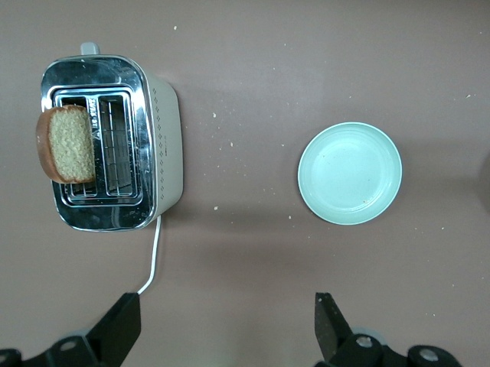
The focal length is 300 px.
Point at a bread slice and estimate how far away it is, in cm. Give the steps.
Position in the image: (65, 144)
Endpoints: (60, 107), (70, 183)
Span in the image = sqrt((70 - 60)**2 + (183 - 107)**2) = 77 px
True span ~ 9.9 cm
Depth = focal length * true span / span in the image = 300 * 9.9 / 77 = 38.6 cm
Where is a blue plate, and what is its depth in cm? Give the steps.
Position in the image: (349, 171)
Endpoints: (298, 173), (401, 173)
Span in the image = 401 - 298 = 103 px
True span ~ 19.7 cm
Depth = focal length * true span / span in the image = 300 * 19.7 / 103 = 57.4 cm
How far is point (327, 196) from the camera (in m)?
0.586
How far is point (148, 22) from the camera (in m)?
0.554
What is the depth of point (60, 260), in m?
0.630
